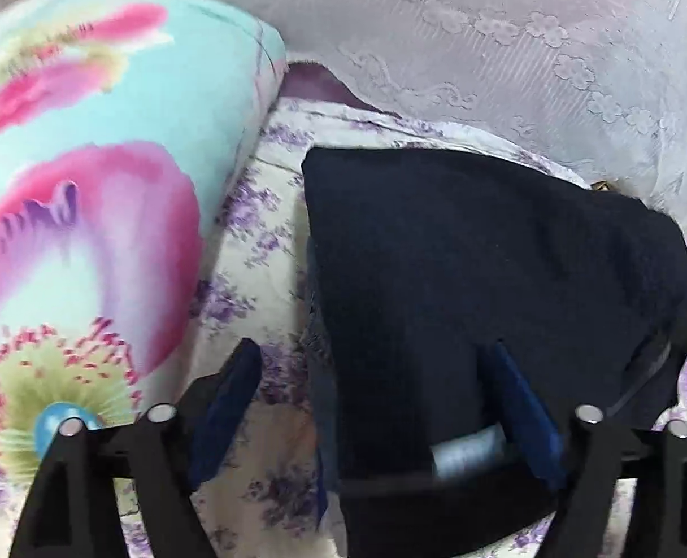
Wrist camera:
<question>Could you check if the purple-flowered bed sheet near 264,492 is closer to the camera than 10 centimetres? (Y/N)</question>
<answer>N</answer>
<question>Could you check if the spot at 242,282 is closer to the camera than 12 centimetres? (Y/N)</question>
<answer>N</answer>
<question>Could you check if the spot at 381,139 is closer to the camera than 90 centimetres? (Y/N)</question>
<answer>Y</answer>
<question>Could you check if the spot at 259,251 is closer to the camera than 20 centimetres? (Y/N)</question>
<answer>N</answer>
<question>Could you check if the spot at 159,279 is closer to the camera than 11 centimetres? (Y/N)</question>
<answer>N</answer>
